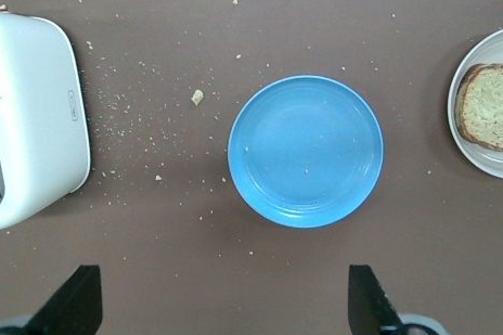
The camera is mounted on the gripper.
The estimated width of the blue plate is 19.7 cm.
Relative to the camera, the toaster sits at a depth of 39.0 cm.
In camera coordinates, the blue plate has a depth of 55.1 cm.
